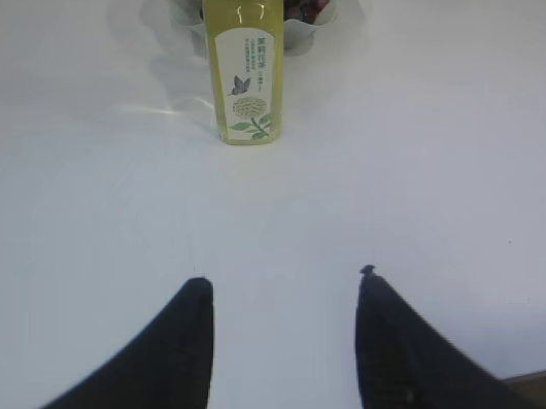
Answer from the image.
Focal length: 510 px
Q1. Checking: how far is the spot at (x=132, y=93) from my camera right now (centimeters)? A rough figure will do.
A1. 51 centimeters

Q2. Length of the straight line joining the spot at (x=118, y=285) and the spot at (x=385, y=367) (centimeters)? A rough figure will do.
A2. 32 centimeters

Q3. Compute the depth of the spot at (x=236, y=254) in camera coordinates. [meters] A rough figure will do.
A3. 0.40 meters

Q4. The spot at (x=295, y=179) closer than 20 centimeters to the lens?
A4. no

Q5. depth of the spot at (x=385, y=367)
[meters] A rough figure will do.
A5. 0.10 meters

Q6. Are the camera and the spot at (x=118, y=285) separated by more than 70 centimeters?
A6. no

